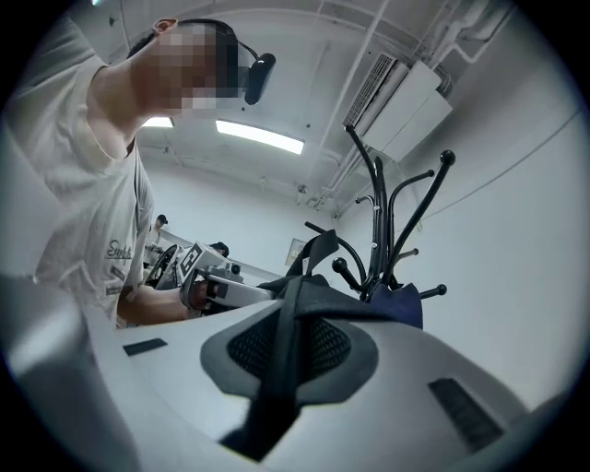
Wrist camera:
> Which is the more faraway one, the spot at pixel (324, 134) or the spot at pixel (242, 200)? Tell me briefly.
Looks like the spot at pixel (242, 200).
> Which is the more faraway one, the spot at pixel (418, 218) or the spot at pixel (173, 198)? Tell me briefly.
Looks like the spot at pixel (173, 198).
> Which is the more faraway one, the spot at pixel (260, 253) or the spot at pixel (223, 292)? Tell me briefly.
Looks like the spot at pixel (260, 253).
